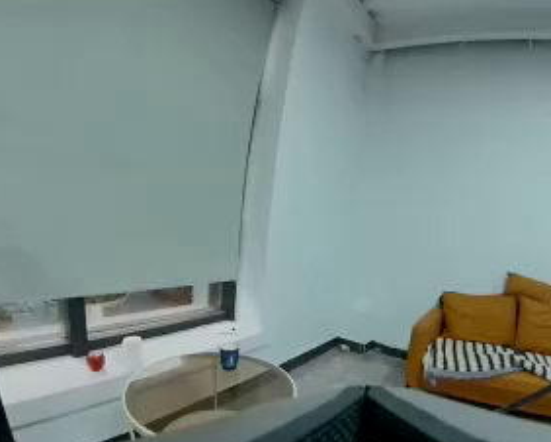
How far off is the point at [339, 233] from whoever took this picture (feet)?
about 7.5 feet
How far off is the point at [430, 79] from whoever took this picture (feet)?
about 7.0 feet
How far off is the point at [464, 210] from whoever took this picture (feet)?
about 6.2 feet
